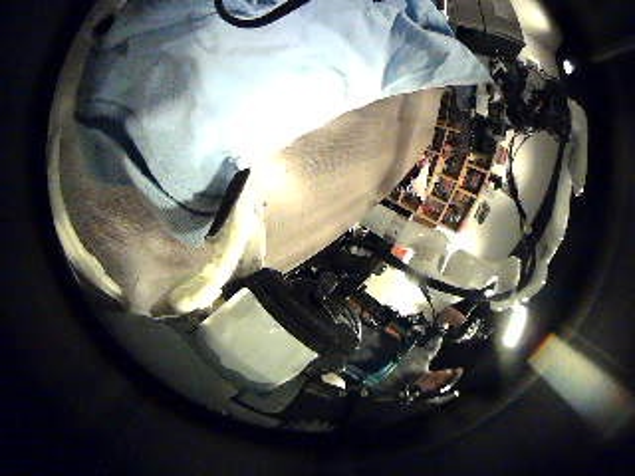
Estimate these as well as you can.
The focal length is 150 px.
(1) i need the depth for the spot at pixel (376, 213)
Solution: ~0.443m.
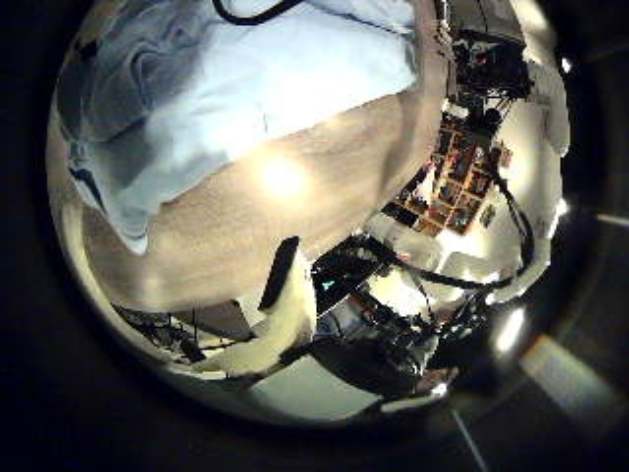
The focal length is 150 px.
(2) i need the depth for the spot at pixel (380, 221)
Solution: ~0.467m.
